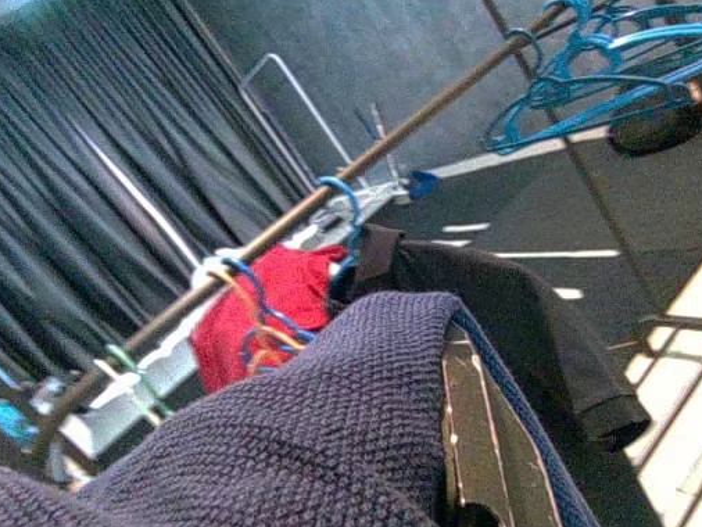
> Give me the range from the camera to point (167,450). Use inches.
About 3.1 in from the camera.
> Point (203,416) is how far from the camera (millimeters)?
Its depth is about 81 mm.
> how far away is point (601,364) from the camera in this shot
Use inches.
It's about 19.0 in away.
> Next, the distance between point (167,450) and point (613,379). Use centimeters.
Around 47.4 cm.
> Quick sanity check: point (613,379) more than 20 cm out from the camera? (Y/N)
Y
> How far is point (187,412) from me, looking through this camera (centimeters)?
The depth is 8.5 cm.
